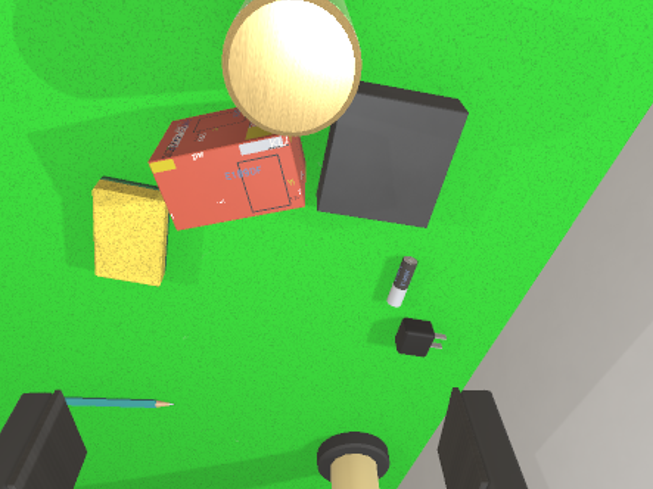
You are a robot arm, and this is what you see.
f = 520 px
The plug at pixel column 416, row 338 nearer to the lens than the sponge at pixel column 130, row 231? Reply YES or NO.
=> NO
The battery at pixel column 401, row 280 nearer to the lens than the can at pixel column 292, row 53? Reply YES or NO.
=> NO
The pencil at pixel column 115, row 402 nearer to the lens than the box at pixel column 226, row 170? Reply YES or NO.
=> NO
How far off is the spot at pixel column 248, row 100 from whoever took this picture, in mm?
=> 286 millimetres
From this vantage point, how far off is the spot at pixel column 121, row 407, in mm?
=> 578 millimetres
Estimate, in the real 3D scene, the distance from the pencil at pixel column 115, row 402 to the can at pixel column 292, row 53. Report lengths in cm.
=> 45.6 centimetres
